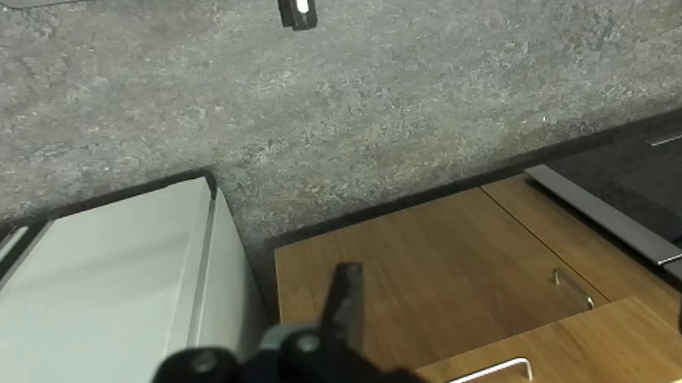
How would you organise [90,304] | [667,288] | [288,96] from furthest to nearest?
[288,96]
[90,304]
[667,288]

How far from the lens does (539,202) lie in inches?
43.41

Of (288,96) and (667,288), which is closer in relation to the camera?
(667,288)

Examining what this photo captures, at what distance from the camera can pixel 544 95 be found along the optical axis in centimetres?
131.6

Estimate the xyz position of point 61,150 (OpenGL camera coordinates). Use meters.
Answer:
(-0.558, 0.082, -1.274)

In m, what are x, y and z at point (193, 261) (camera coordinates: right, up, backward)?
(-0.211, -0.103, -0.889)

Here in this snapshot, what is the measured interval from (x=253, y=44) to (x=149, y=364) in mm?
759

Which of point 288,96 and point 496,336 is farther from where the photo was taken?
point 288,96

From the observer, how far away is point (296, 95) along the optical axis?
127.0 cm

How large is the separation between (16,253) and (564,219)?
0.969 metres

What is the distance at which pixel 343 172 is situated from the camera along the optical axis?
1.339 meters

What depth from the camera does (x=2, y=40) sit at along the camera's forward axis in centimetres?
119.8

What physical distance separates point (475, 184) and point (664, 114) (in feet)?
1.611

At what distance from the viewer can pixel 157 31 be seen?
120.8 cm

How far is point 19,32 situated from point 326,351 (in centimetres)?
127.6

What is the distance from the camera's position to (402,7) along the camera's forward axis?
48.23 inches

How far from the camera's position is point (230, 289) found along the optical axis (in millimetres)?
1070

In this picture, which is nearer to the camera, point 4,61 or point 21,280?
point 21,280

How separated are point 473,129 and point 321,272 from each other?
1.627 feet

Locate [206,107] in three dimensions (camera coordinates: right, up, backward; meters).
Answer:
(-0.271, 0.173, -1.265)

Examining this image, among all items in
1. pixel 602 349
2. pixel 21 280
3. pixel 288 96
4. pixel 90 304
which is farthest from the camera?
pixel 288 96

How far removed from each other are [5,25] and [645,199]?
47.00 inches

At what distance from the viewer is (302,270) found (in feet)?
3.752
